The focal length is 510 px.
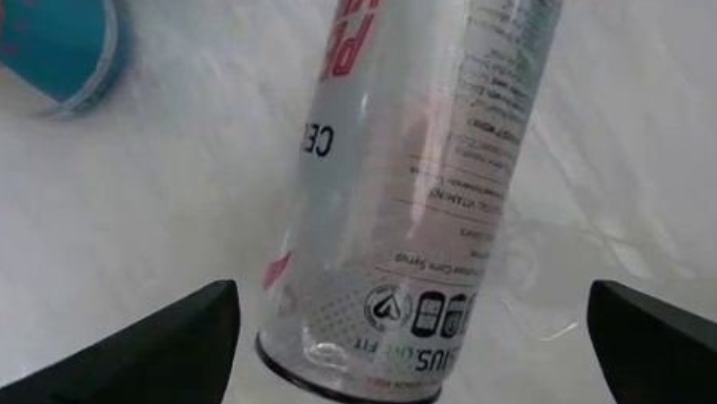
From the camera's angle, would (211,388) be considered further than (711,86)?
No

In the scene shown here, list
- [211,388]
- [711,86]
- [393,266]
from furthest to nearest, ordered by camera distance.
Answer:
[711,86] → [393,266] → [211,388]

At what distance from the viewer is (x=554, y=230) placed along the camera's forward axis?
0.17 metres

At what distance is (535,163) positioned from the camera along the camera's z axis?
173mm

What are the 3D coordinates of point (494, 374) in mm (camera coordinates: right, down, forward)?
(48, 61, 178)

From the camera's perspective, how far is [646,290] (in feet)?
0.58

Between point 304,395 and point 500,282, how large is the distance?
0.08m

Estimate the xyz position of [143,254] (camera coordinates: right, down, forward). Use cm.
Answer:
(-7.2, 1.8, 17.4)

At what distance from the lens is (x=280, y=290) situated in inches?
4.96

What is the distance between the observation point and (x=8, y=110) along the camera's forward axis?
140 mm

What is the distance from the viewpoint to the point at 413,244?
0.382ft

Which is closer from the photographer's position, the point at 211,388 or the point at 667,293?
the point at 211,388

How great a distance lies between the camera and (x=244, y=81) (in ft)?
0.56

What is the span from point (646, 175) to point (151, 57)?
17.0 centimetres

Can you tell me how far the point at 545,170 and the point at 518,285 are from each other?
1.60 inches

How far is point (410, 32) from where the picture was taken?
0.11 metres

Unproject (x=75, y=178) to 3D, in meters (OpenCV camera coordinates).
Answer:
(-0.093, -0.008, 0.172)

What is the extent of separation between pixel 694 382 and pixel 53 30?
0.15 m

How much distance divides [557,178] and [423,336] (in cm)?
8.5

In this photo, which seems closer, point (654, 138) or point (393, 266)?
point (393, 266)

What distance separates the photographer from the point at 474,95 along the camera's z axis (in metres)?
0.11

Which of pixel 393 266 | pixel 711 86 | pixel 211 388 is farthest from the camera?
pixel 711 86

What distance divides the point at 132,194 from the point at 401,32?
108 mm
